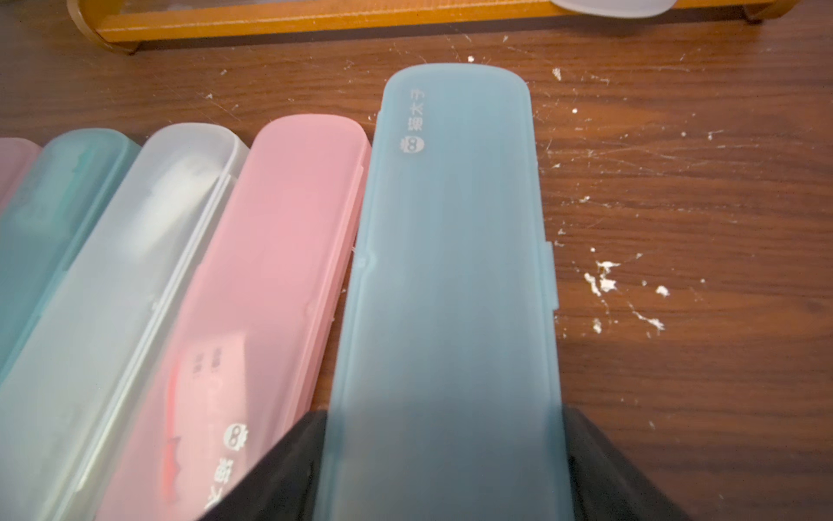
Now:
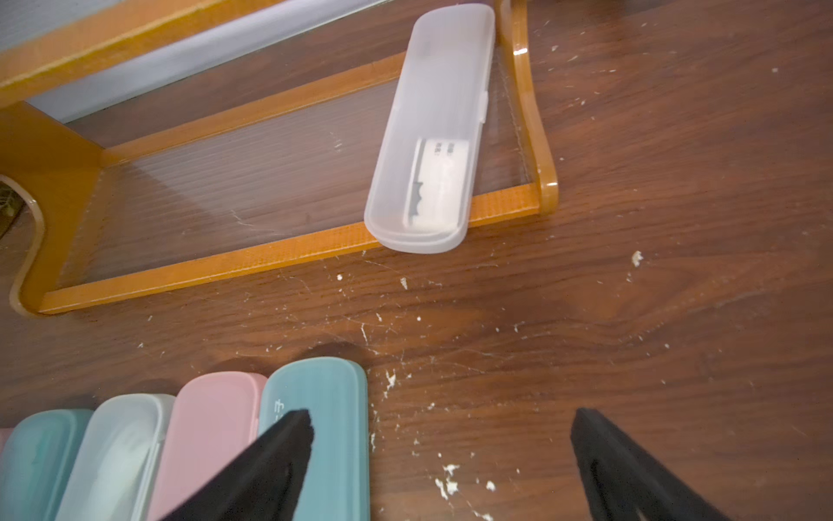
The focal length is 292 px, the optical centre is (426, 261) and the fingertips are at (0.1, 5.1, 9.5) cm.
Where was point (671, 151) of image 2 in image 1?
out of view
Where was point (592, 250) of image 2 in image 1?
[826, 68]
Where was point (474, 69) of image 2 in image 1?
out of view
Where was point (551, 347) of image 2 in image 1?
[759, 160]
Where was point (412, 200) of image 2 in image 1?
out of view
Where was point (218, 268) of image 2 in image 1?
[327, 10]
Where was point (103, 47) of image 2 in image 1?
out of view
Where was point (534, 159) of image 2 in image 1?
out of view
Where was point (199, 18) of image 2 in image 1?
out of view
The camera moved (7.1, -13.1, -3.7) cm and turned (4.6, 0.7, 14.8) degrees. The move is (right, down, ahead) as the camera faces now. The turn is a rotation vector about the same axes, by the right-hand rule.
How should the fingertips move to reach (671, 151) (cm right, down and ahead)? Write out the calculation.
Same point in image 1: out of view, so can't triangulate
Estimated depth ~ 22.0 cm
Right of the camera ~ 18.5 cm
Down from the camera ~ -7.7 cm
From the fingertips = (right, down, depth) - fingertips = (18.5, -7.7, 22.0) - (0.1, 5.1, 9.5) = (18.4, -12.8, 12.5) cm
Between the fingers? no
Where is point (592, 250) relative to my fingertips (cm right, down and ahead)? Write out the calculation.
Same point in image 1: (826, 68)
Lens distortion: small
Corrected for the turn = (826, 68) rotated by (-4.6, -0.7, -14.8) degrees = (738, 16)
Disparity in y = 16 - 250 = -234 px
Pixels from centre = 16 - 261 = -245 px
Depth = (focal length * move down - pixels from centre * move ahead) / disparity = (292 * (-13.1) - (-245) * (-3.7)) / (-234) = (-3825.2 - 906.5) / (-234) = -4731.7 / (-234) = 20.2 cm
Right of the camera = (x - centre x) * depth / focal length = (592 - 426) * 20.2 / 292 = 11.5 cm
Down from the camera = (y - centre y) * depth / focal length = (250 - 261) * 20.2 / 292 = -0.8 cm
From the fingertips = (right, down, depth) - fingertips = (11.5, -0.8, 20.2) - (0.1, 5.1, 9.5) = (11.4, -5.9, 10.7) cm
Between the fingers? no
